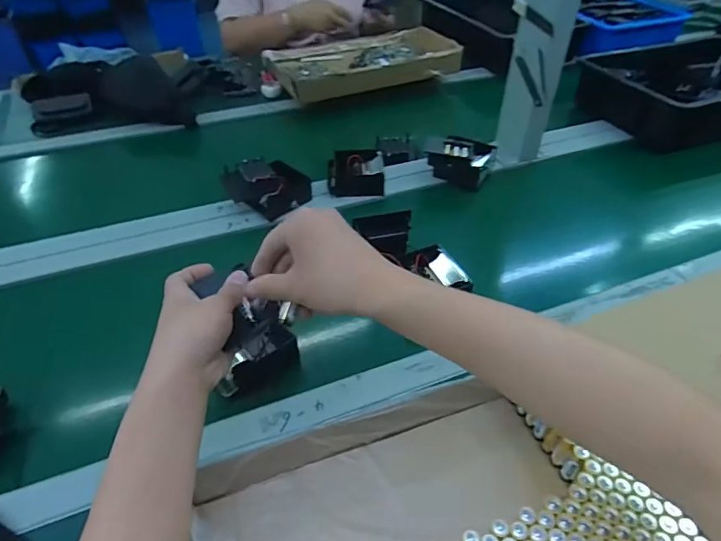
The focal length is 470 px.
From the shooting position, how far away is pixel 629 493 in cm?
37.8

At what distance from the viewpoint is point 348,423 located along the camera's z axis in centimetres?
42.5

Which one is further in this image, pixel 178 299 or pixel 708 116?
pixel 708 116

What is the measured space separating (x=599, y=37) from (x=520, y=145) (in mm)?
614

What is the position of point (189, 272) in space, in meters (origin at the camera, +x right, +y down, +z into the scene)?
(-0.174, 0.002, 0.481)

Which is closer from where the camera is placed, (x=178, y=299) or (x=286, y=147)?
(x=178, y=299)

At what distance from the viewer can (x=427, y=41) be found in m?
1.199

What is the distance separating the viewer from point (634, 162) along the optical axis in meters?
0.874

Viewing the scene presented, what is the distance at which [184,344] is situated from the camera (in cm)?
38.2

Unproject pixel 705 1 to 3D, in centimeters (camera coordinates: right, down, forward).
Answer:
(107.8, -84.1, 147.9)

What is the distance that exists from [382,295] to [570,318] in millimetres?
340

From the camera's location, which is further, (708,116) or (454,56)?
(454,56)

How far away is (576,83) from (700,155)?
0.285 meters

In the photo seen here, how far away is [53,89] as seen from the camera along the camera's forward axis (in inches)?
41.52

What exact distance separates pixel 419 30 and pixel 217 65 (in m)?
0.512

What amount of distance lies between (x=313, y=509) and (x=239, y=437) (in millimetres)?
104

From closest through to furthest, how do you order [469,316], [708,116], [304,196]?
[469,316], [304,196], [708,116]

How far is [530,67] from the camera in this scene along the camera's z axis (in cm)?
76.4

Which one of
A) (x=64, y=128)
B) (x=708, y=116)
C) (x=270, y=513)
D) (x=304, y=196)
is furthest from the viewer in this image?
(x=64, y=128)

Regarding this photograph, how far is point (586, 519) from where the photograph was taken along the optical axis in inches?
14.37

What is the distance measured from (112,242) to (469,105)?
2.920 feet

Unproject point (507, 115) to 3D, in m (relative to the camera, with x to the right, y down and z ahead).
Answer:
(0.265, -0.278, 0.852)

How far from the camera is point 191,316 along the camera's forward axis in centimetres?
40.1
